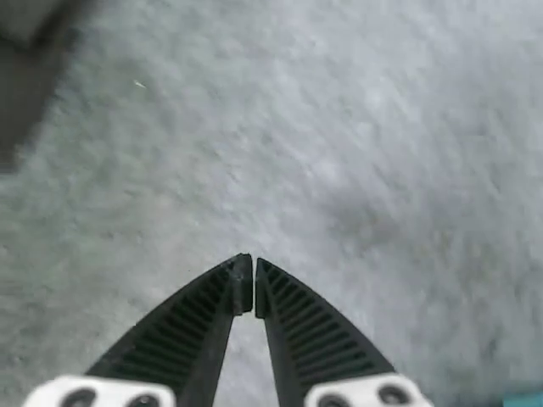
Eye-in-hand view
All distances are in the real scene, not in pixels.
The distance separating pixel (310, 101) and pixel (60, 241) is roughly 138 millimeters.
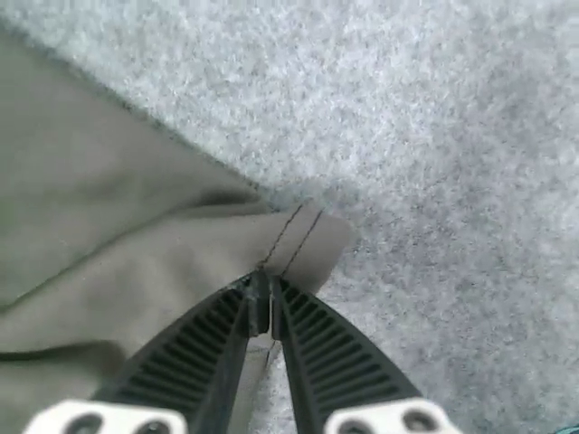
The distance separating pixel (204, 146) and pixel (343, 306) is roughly 88 millimeters.
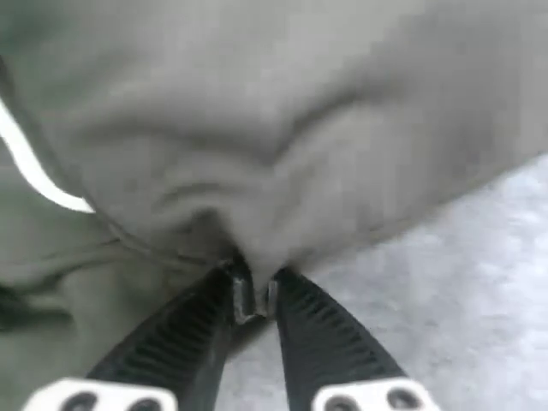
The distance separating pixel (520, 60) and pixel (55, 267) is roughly 159 millimeters.
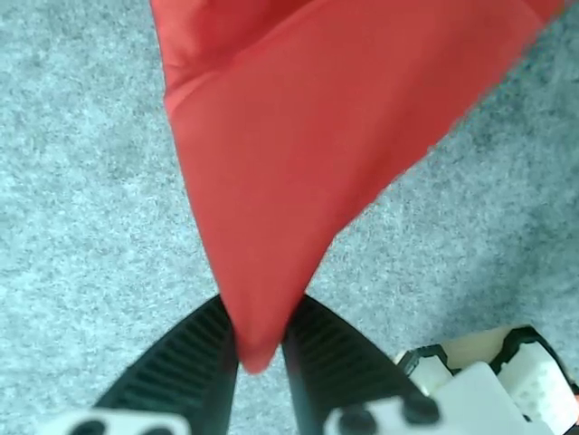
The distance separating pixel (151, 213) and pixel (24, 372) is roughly 116 millimeters.
